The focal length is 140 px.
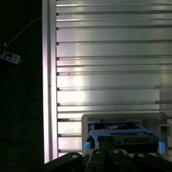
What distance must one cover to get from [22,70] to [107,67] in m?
1.062

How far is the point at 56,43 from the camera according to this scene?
38.1 cm

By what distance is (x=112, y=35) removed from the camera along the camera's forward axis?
0.369 m

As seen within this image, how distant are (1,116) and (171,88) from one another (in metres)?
1.313

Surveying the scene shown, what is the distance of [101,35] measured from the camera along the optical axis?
372 mm

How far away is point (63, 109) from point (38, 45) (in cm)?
102.0

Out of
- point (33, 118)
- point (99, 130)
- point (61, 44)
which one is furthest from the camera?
point (33, 118)

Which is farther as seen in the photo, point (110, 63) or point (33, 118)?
point (33, 118)

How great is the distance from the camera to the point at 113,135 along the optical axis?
0.735ft

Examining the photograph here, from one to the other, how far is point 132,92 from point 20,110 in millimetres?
1117

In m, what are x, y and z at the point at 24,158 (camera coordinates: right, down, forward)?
(-0.517, 0.613, 1.221)

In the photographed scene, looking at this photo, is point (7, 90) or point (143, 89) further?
point (7, 90)

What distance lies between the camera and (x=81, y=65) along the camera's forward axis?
375 millimetres

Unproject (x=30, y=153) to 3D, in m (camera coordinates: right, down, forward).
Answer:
(-0.468, 0.573, 1.219)

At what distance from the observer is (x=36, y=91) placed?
1.229m

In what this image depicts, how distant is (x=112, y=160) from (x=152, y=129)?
0.953 ft

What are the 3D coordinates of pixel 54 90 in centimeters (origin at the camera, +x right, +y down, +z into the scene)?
(-8.1, 1.3, 37.5)

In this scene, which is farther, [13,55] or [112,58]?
[13,55]

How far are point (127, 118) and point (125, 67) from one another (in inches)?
5.17

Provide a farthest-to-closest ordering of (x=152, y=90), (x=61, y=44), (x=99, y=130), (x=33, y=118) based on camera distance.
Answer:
(x=33, y=118), (x=61, y=44), (x=152, y=90), (x=99, y=130)

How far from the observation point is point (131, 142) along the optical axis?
0.207 meters

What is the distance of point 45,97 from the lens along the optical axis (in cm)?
37.4

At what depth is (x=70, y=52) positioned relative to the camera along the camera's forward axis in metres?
0.376
